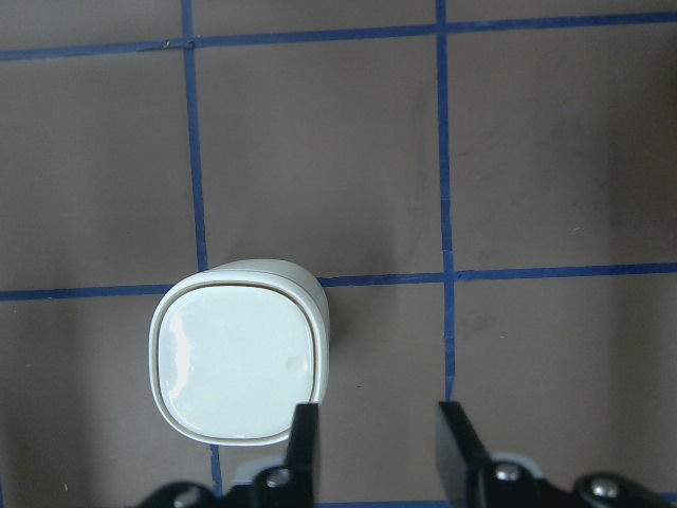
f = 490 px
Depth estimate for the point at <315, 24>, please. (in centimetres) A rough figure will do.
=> Around 46 cm.
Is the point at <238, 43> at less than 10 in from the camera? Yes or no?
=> No.
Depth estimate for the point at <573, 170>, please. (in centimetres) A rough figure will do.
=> Estimated at 47 cm.
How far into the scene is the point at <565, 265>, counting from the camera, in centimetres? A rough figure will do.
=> I'd estimate 47 cm.
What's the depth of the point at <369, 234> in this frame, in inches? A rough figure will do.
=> Maybe 19 in.
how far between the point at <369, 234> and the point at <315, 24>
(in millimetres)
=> That's roughly 204 mm.
